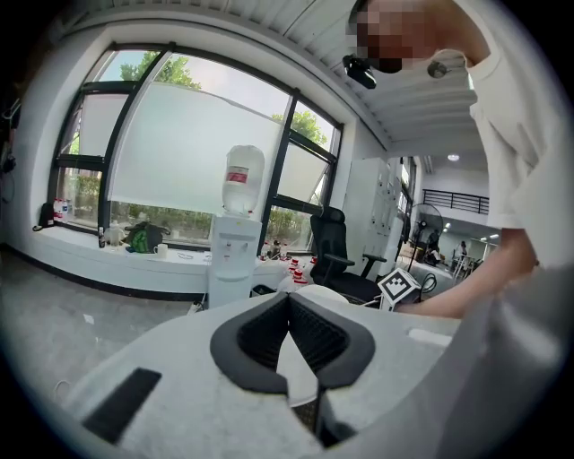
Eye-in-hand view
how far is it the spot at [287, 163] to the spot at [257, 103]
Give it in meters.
around 0.81 meters
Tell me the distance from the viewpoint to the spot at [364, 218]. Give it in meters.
around 1.46 meters
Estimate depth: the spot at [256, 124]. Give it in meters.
around 1.28 meters
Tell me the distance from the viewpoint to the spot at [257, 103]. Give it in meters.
around 1.22 meters
